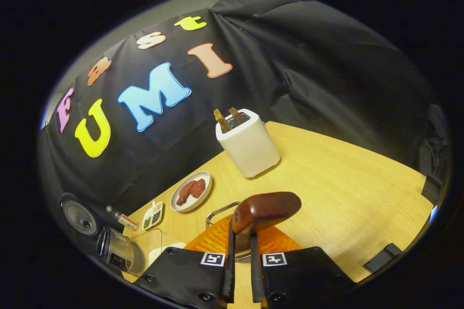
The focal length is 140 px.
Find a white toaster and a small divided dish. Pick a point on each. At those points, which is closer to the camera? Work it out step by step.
White toaster: pixel (249, 143), depth: about 31.8 cm
Small divided dish: pixel (152, 215), depth: about 47.0 cm
Comparison: 31.8 < 47.0
Closer to the camera: white toaster
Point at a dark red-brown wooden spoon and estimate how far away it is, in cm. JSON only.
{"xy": [266, 209], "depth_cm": 6.9}
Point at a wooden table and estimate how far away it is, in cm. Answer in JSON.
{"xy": [354, 188], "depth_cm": 19.0}
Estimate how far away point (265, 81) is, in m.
0.70
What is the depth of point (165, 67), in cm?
52.9
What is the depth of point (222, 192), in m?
0.41
